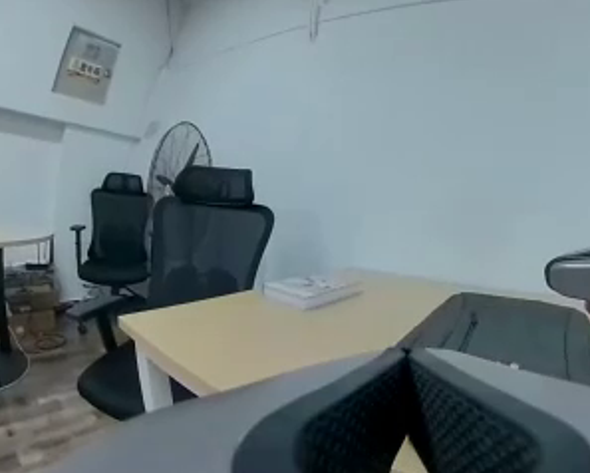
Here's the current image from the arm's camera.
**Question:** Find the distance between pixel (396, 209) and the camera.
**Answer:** 1.25 meters

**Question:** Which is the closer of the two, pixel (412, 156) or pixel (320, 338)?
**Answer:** pixel (320, 338)

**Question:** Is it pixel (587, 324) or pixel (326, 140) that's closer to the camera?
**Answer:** pixel (587, 324)

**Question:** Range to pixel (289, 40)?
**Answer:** 1.65 meters

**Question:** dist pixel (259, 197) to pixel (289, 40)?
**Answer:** 0.97 meters

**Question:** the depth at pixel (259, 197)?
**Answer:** 1.78 meters

